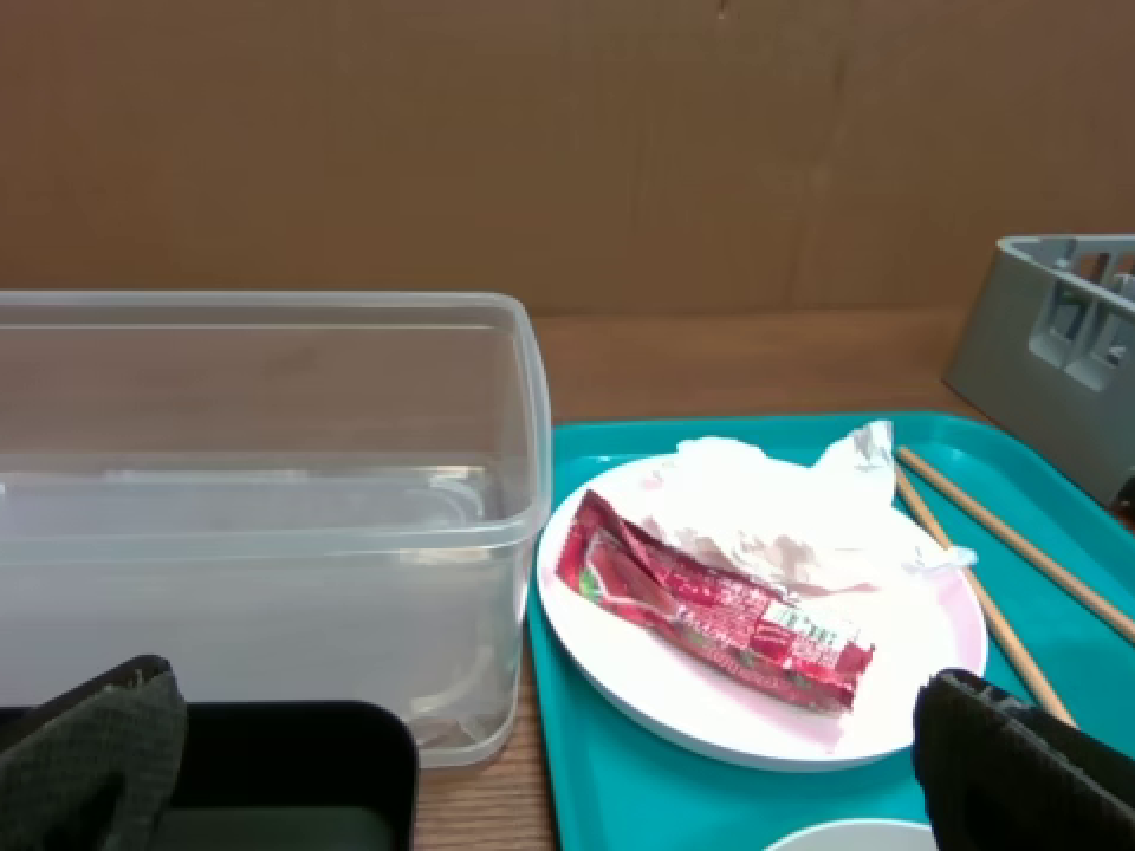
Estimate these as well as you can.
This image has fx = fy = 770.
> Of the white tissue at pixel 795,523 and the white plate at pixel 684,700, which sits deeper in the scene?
the white tissue
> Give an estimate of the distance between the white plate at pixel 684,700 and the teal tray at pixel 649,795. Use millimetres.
41 millimetres
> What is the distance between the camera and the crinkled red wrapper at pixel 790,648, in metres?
0.306 metres
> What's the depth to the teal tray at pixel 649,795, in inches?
10.5 inches
